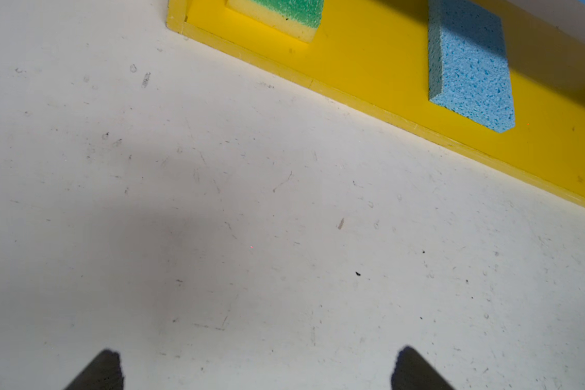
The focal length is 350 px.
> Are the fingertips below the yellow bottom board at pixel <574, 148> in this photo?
yes
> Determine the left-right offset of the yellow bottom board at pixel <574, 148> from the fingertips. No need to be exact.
right: 31 cm
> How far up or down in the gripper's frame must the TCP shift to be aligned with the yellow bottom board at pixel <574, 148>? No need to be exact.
down: 5 cm
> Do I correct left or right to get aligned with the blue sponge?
right
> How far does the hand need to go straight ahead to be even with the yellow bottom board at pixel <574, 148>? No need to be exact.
24 cm
